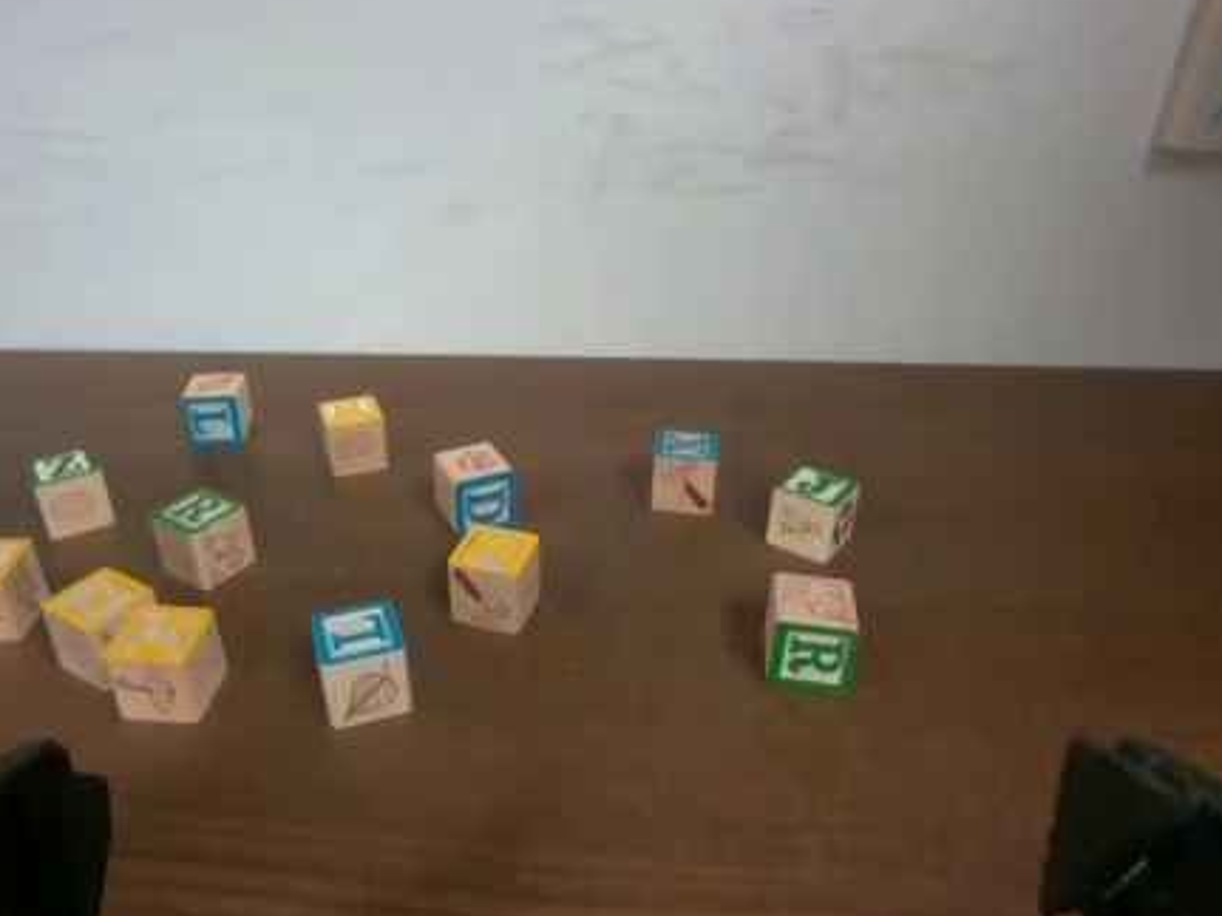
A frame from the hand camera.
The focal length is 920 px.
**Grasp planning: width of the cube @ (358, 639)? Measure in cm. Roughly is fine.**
3 centimeters

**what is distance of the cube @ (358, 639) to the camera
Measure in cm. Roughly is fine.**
33 centimeters

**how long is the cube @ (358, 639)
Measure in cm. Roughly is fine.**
4 centimeters

